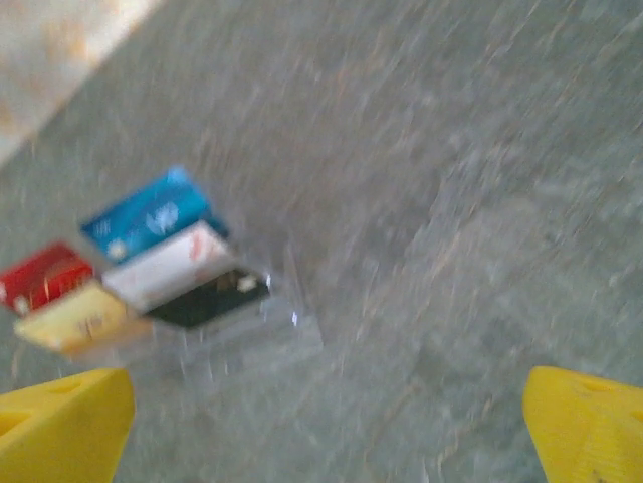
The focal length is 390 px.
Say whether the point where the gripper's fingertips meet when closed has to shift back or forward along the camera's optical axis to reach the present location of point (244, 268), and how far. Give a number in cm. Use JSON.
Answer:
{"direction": "forward", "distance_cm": 14.7}

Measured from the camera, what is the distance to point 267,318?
30.1 cm

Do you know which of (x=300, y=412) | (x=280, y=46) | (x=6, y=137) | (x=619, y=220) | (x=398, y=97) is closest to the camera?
(x=619, y=220)

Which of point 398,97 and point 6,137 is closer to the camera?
point 398,97

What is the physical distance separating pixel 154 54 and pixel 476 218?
1.295 ft

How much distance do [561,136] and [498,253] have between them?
0.085 meters

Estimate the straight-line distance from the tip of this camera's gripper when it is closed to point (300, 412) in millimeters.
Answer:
201

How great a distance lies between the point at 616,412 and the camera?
0.068m

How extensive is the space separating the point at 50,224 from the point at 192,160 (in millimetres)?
206

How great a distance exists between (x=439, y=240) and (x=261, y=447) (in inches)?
7.57

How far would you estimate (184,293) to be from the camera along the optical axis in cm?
25.1

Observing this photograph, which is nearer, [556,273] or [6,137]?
[556,273]

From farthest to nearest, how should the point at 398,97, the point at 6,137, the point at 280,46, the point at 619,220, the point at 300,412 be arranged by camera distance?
the point at 6,137
the point at 280,46
the point at 398,97
the point at 300,412
the point at 619,220

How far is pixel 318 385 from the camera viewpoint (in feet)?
0.895

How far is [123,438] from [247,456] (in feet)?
0.724

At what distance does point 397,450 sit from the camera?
9.57 inches

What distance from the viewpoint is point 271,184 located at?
0.329 meters

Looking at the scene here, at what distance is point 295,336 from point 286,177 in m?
0.128

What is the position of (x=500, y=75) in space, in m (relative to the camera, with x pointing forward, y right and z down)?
(0.273, 0.123, -0.113)

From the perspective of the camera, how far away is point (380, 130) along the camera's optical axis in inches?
11.84

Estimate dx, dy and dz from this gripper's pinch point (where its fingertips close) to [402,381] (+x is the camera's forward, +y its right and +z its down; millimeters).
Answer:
(158, 49, 57)

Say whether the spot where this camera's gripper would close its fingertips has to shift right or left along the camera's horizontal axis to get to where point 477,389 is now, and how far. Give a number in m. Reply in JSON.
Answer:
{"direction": "right", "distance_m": 0.091}

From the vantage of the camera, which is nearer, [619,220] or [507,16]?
[619,220]

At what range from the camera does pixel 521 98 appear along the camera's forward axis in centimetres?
26.4

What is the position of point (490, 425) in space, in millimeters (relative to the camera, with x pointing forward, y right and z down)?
(226, 96, 108)

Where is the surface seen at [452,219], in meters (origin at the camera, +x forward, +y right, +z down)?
(0.263, 0.085, -0.012)

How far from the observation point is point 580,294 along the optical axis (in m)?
0.224
